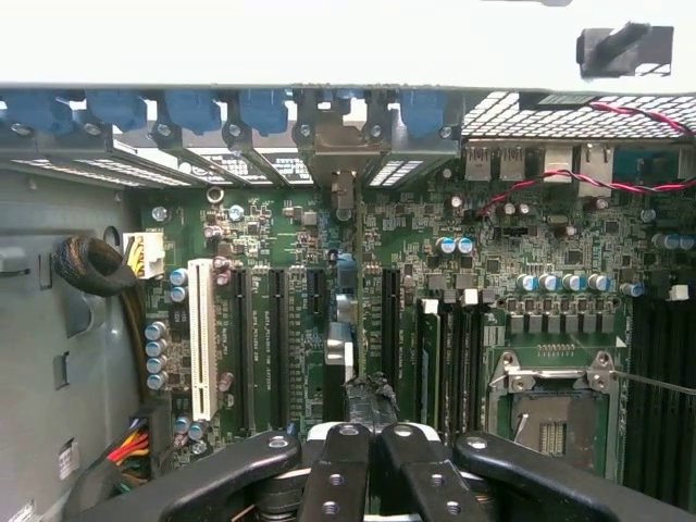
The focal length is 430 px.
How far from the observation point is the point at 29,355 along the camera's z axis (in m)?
0.159

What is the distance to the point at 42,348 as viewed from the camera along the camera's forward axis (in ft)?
0.545

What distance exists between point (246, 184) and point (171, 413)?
0.133 m

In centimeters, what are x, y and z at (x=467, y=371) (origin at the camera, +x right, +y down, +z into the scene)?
(6.8, 5.9, 24.1)

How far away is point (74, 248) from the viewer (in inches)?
6.78

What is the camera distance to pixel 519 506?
92 millimetres

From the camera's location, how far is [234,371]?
0.239 meters

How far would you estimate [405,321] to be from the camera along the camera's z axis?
0.786ft

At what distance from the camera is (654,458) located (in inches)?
9.73

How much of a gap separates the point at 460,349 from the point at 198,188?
169mm

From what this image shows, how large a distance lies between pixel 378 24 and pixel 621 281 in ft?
0.738

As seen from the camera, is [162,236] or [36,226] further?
[162,236]

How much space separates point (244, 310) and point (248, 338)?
1.6 cm

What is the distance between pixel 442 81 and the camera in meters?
0.083

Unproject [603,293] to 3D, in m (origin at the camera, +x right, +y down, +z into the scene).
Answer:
(0.145, 0.015, 0.241)

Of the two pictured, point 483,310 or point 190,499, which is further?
point 483,310

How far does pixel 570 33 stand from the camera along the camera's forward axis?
0.273ft

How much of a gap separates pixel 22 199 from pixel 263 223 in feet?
0.353

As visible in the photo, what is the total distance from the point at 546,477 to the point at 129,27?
4.79 inches

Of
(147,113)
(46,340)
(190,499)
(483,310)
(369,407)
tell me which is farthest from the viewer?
(483,310)

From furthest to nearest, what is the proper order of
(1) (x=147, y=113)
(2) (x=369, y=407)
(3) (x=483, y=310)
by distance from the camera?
1. (3) (x=483, y=310)
2. (2) (x=369, y=407)
3. (1) (x=147, y=113)

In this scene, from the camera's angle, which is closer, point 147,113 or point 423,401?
point 147,113

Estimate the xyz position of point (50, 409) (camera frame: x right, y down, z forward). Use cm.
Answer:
(-11.9, 5.8, 17.0)
